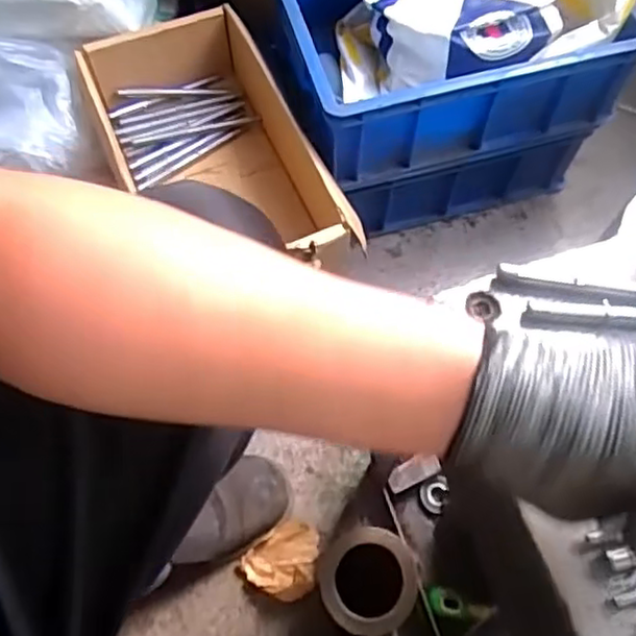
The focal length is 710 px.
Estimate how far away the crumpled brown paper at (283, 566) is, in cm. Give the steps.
Opposite edges: (286, 520), (286, 603)
True span ≈ 8.9 cm
Span in pixels = 603 - 520 = 83 px
Distance = focal length × true span / span in pixels = 710 × 8.9 / 83 = 76.1 cm
